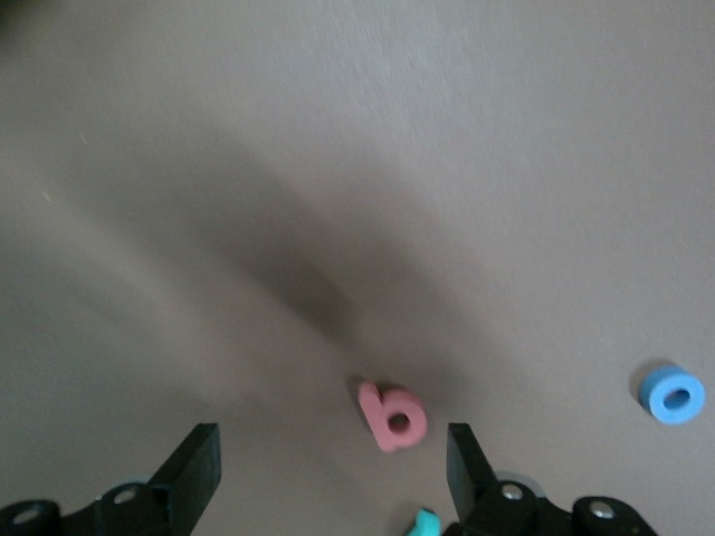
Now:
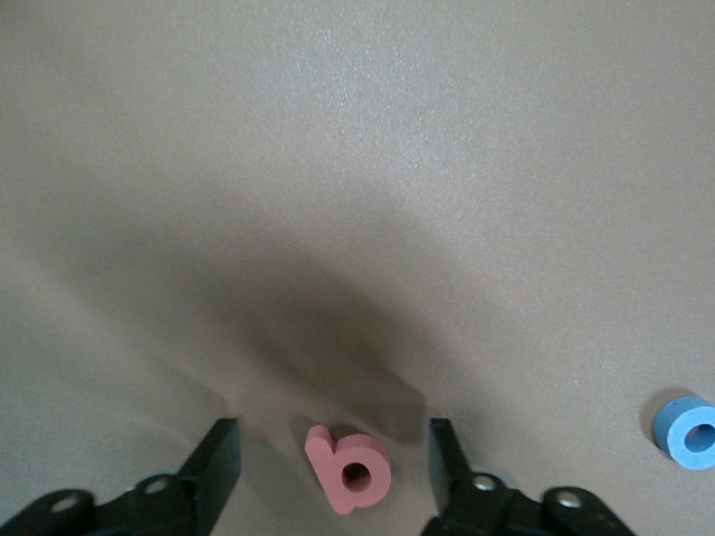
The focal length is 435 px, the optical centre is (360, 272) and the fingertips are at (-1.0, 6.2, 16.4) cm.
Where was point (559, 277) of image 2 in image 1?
[557, 256]
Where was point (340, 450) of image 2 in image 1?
[386, 402]
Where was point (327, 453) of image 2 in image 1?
[376, 405]
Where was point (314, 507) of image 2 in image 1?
[363, 446]
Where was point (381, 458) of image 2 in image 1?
[418, 408]
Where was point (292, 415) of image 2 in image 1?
[346, 373]
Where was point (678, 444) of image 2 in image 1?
[658, 404]
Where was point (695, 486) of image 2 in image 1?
[669, 436]
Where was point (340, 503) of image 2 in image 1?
[385, 443]
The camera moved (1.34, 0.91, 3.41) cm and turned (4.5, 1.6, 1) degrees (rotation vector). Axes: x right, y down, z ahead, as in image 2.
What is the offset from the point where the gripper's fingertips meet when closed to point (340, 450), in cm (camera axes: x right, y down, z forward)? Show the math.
Same point in image 1: (386, 402)
Lens distortion: small
Without the rotation = (386, 402) rotated by (-4.5, -1.6, -1) degrees = (377, 440)
Shift in x = 377 - 340 = 37 px
Pixels from centre = 377 - 360 = 17 px
Depth = (focal length * move right - pixels from centre * move ahead) / shift = (435 * 1.34 - 17 * 3.41) / 37 = (582.9 - 57.97) / 37 = 524.93 / 37 = 14.2 cm
Right of the camera = (x - centre x) * depth / focal length = (340 - 360) * 14.2 / 435 = -0.7 cm
Down from the camera = (y - centre y) * depth / focal length = (450 - 272) * 14.2 / 435 = 5.8 cm
Offset = (right, down, depth) - fingertips = (-0.7, 5.8, 14.2) - (-1.0, 6.2, 16.4) = (0.3, -0.4, -2.2) cm
Between the fingers? yes
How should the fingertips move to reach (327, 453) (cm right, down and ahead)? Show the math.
Same point in image 1: (376, 405)
Lens distortion: small
Without the rotation = (376, 405) rotated by (-4.5, -1.6, -1) degrees = (367, 443)
Shift in x = 367 - 327 = 40 px
Pixels from centre = 367 - 360 = 7 px
Depth = (focal length * move right - pixels from centre * move ahead) / shift = (435 * 1.34 - 7 * 3.41) / 40 = (582.9 - 23.87) / 40 = 559.03 / 40 = 14.0 cm
Right of the camera = (x - centre x) * depth / focal length = (327 - 360) * 14.0 / 435 = -1.1 cm
Down from the camera = (y - centre y) * depth / focal length = (453 - 272) * 14.0 / 435 = 5.8 cm
Offset = (right, down, depth) - fingertips = (-1.1, 5.8, 14.0) - (-1.0, 6.2, 16.4) = (-0.1, -0.4, -2.4) cm
Between the fingers? yes
